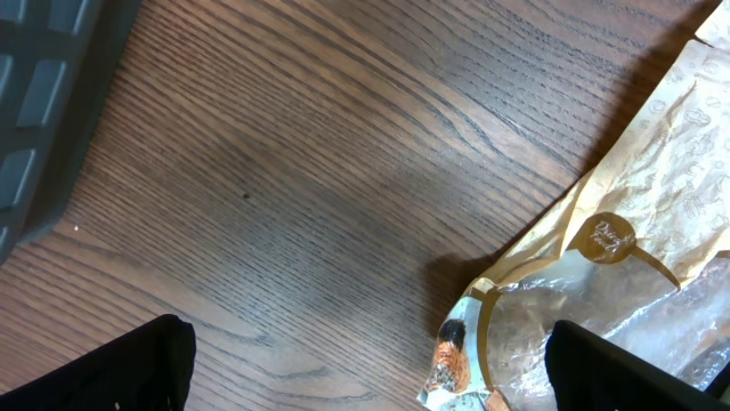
How much farther forward along the tool axis is the brown snack bag located at (617, 267) than the fingertips, in millimeters?
61 mm
Which way, and how far, should the hand shift sideways to be centered on the brown snack bag located at (617, 267), in millimeters?
109 mm to the right
